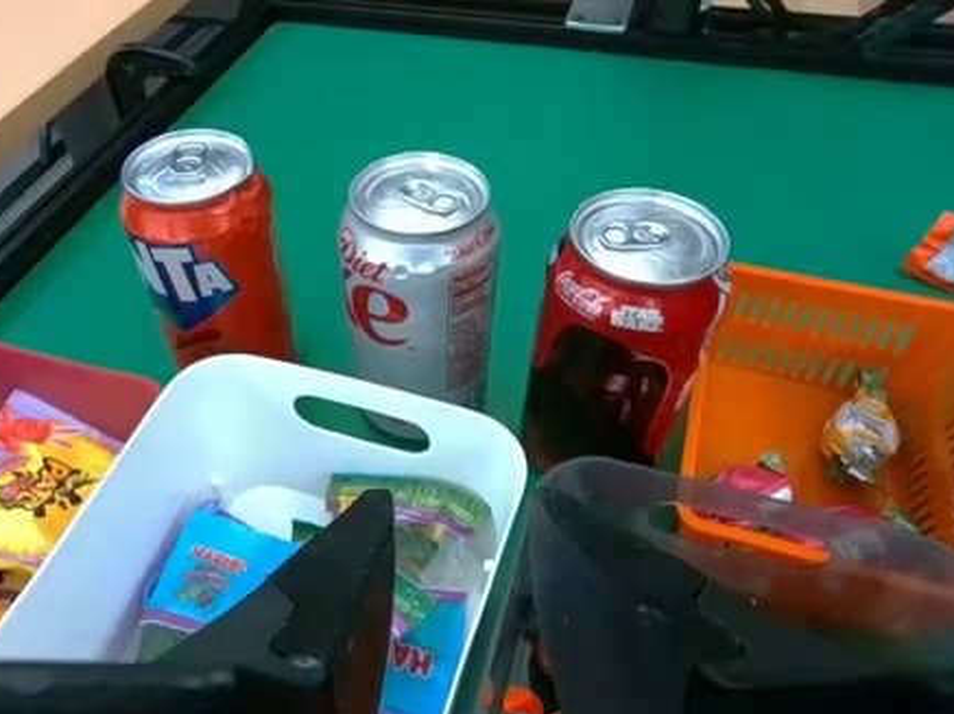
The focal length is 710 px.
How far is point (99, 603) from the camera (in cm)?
24.8
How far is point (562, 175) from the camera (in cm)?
48.6
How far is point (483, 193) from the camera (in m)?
0.269
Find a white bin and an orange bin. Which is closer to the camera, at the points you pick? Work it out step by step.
White bin: at (225, 437), depth ≈ 29.7 cm
Orange bin: at (808, 328), depth ≈ 33.6 cm
Comparison: 29.7 < 33.6
Closer to the camera: white bin
